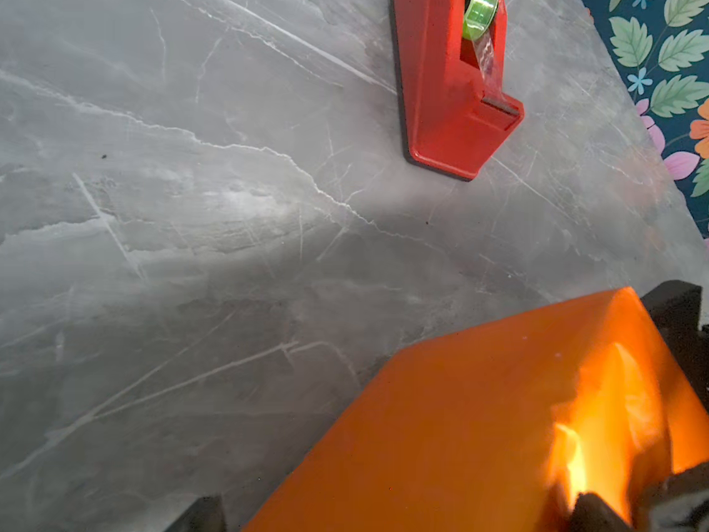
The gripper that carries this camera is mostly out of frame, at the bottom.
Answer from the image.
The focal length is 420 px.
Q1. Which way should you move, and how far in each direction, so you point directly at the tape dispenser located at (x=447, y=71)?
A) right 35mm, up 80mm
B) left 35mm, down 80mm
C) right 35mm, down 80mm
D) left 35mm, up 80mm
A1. A)

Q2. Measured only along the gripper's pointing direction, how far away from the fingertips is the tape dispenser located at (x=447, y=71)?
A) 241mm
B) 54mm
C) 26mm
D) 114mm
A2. A)

